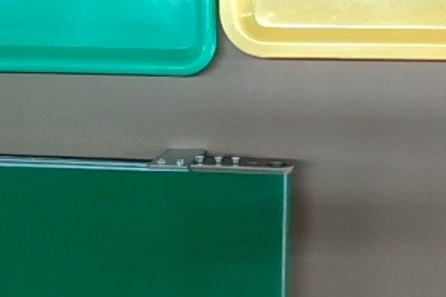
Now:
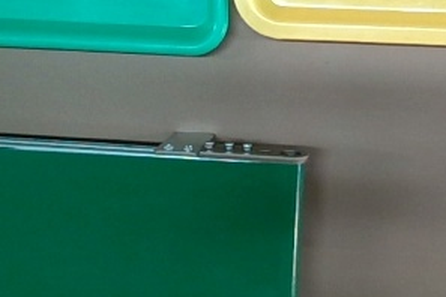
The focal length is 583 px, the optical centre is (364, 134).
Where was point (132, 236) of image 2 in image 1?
[128, 247]
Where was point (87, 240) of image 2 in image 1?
[85, 252]
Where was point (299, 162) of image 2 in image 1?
[285, 173]
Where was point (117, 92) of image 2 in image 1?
[113, 112]
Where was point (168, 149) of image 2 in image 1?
[161, 163]
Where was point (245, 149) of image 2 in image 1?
[233, 161]
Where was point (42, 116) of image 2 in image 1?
[42, 137]
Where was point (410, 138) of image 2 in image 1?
[392, 149]
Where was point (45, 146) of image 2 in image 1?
[45, 163]
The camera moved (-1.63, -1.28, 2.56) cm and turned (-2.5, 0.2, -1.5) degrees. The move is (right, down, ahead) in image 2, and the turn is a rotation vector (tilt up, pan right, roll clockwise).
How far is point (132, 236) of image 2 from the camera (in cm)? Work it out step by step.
Match in image 1: (128, 247)
Lens distortion: small
With the camera's turn undone = (128, 247) rotated by (2.5, -0.2, 1.5) degrees = (125, 215)
Parallax in y = 215 - 236 = -21 px
Pixels from centre = 215 - 134 = 81 px
Depth = (focal length * move down - pixels from centre * move ahead) / parallax = (583 * (-1.28) - 81 * 2.56) / (-21) = (-746.24 - 207.36) / (-21) = -953.6 / (-21) = 45.4 cm
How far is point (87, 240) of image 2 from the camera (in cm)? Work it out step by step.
Match in image 1: (85, 252)
Lens distortion: small
With the camera's turn undone = (85, 252) rotated by (2.5, -0.2, 1.5) degrees = (82, 219)
Parallax in y = 219 - 240 = -21 px
Pixels from centre = 219 - 134 = 85 px
Depth = (focal length * move down - pixels from centre * move ahead) / parallax = (583 * (-1.28) - 85 * 2.56) / (-21) = (-746.24 - 217.6) / (-21) = -963.84 / (-21) = 45.9 cm
